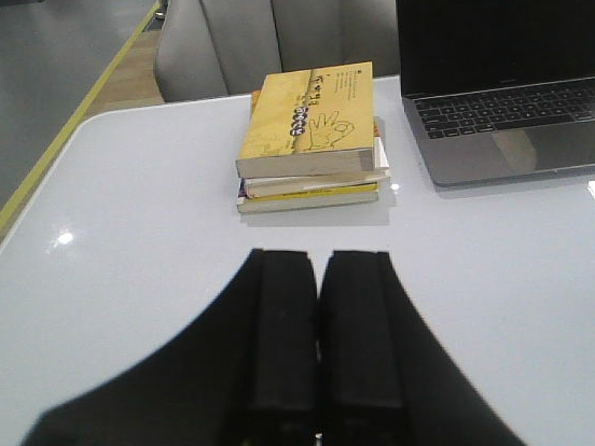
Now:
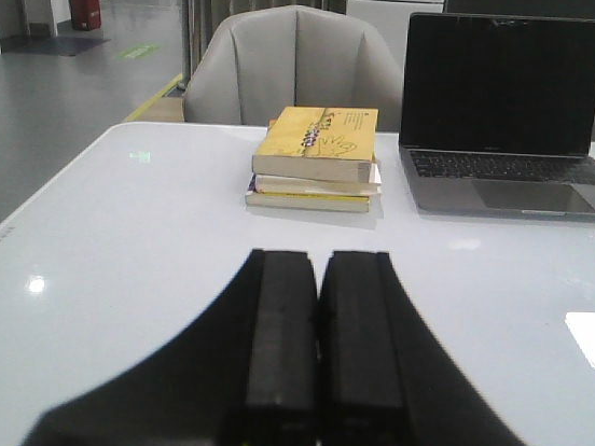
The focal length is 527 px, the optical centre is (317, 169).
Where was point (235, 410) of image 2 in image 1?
on the gripper
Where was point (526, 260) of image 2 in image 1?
[567, 240]
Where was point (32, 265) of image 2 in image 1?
[13, 346]
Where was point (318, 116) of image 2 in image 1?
[305, 84]
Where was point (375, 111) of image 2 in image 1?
[369, 65]
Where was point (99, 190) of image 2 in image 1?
[76, 220]
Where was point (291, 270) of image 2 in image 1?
on the gripper
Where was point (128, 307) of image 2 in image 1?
hidden
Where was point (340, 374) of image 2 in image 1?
on the gripper
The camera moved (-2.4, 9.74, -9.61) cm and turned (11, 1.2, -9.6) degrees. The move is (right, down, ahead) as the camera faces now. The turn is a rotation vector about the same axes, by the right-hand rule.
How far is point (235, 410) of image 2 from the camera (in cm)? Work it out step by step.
Same point in image 1: it moves with the camera, so can't triangulate
Depth by eye ≈ 6.7 cm
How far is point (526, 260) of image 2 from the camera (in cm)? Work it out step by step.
Same point in image 1: (567, 240)
Lens distortion: small
Corrected for the turn = (567, 240) rotated by (-11, -1.2, 9.6) degrees = (542, 388)
Parallax in y = 388 - 260 = 128 px
Pixels from centre = 388 - 169 = 219 px
Depth = (focal length · move down - pixels from centre · move ahead) / parallax = (527 · 9.74 - 219 · (-9.61)) / 128 = (5132.98 - (-2104.59)) / 128 = 7237.57 / 128 = 56.5 cm
